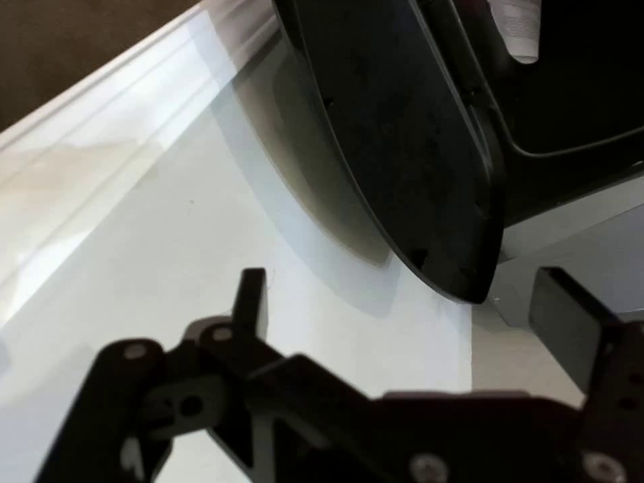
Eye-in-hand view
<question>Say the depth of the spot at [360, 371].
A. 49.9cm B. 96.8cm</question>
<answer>A</answer>
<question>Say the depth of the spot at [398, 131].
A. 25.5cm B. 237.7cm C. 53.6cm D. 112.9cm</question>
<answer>C</answer>
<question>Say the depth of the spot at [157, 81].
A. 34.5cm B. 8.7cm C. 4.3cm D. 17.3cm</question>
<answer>A</answer>
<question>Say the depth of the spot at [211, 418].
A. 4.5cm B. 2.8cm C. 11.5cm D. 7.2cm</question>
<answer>C</answer>
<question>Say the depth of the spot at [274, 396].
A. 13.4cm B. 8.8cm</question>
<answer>B</answer>
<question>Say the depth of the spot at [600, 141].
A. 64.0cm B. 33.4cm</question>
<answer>A</answer>
